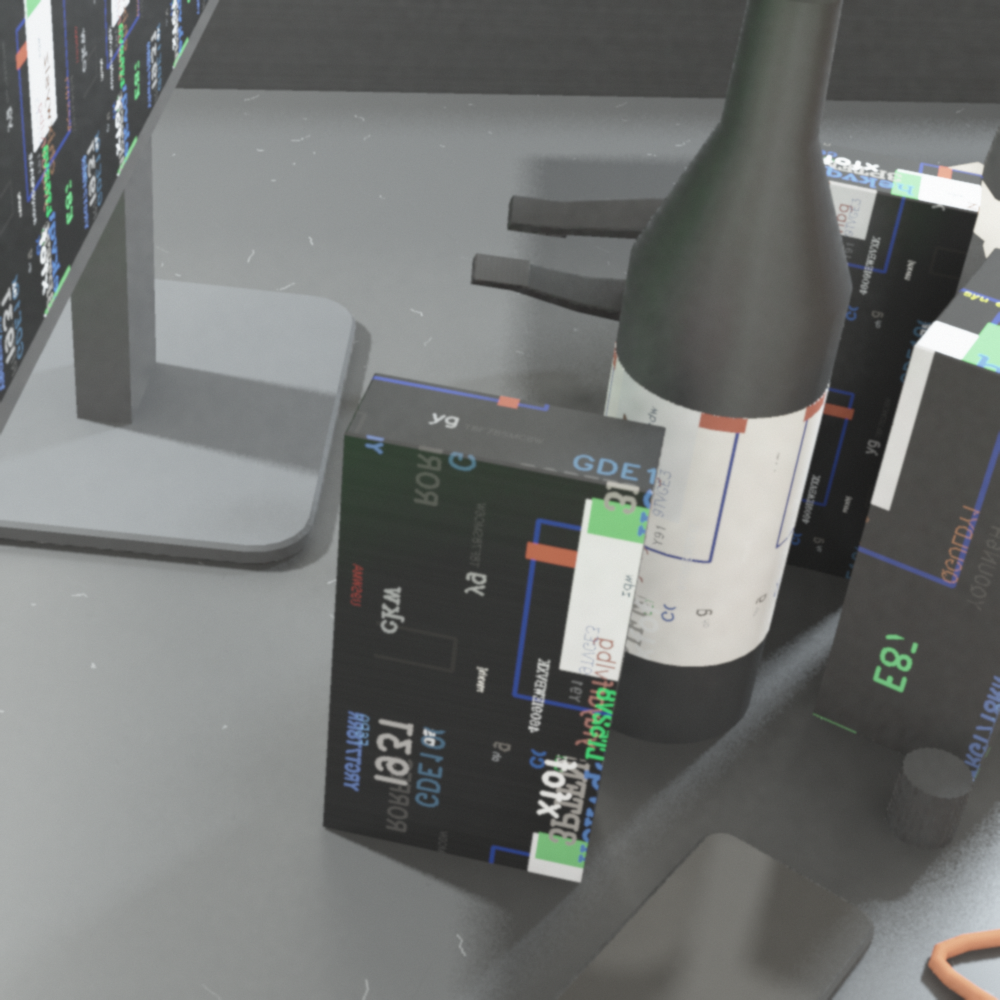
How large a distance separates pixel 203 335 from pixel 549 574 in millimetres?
380

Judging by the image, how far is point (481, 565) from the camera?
0.529m

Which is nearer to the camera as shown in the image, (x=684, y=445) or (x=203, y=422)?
(x=684, y=445)

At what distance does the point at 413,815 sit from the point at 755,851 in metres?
0.122

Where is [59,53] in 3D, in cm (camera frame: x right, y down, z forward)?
(-14.1, -14.3, 55.0)

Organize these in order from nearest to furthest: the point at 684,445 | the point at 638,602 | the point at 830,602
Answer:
the point at 684,445
the point at 638,602
the point at 830,602

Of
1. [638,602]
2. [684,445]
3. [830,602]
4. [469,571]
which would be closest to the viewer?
[469,571]

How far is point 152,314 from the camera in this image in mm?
807

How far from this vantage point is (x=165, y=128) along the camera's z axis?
3.501 ft

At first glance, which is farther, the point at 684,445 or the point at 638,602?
the point at 638,602

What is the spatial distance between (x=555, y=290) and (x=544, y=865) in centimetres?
34.3

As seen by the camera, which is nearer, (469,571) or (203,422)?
(469,571)

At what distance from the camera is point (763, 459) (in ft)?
1.927

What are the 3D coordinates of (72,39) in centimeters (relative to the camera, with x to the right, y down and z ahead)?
(-14.0, -15.1, 56.4)

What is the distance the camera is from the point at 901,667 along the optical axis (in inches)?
25.60

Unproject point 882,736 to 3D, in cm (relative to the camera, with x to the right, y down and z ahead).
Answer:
(14.9, 9.2, 67.0)

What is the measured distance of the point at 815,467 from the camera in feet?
2.400

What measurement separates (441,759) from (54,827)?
0.455 feet

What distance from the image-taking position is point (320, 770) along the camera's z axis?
63.2 cm

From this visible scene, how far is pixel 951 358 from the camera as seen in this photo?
580mm

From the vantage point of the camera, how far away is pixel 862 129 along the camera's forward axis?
1.176 metres

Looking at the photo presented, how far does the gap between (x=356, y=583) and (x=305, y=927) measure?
0.121 metres

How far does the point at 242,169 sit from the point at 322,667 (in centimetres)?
44.9
